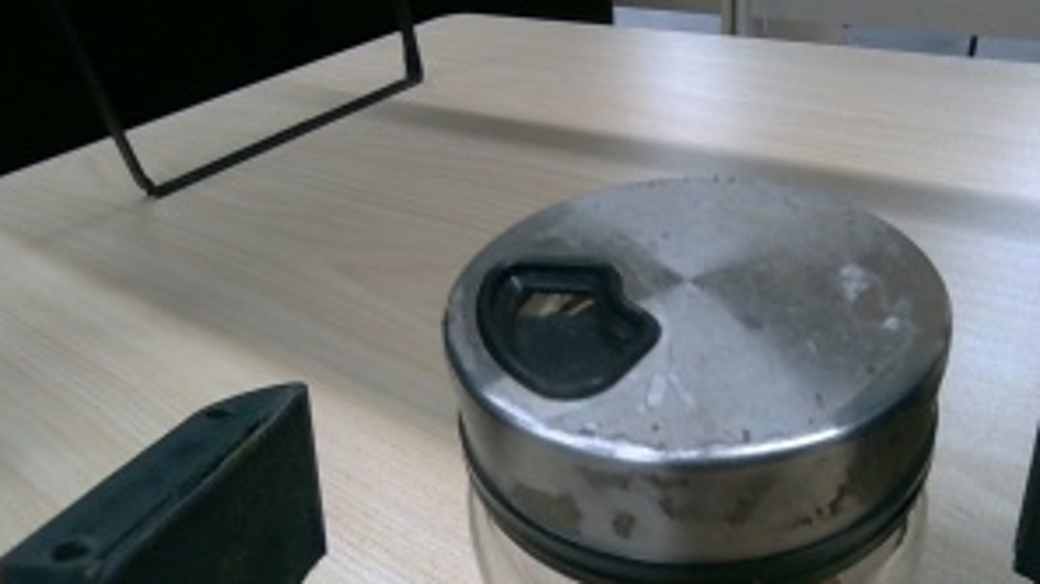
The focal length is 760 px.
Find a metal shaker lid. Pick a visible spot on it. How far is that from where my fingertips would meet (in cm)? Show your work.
Where the fingertips would meet: at (654, 405), depth ≈ 11.2 cm
Metal shaker lid: at (702, 319), depth ≈ 8.0 cm
Ahead = object depth - fingertip depth = 8.0 - 11.2 = -3.2 cm
Right of the fingertips ≈ 0.2 cm
Down from the fingertips ≈ -1.1 cm
Straight-line distance = √(ahead² + right² + down²) = √((-3.2)² + 0.2² + (-1.1)²) = 3.4 cm
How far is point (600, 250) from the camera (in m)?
0.091
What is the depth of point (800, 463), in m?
0.066
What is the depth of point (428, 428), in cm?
23.4
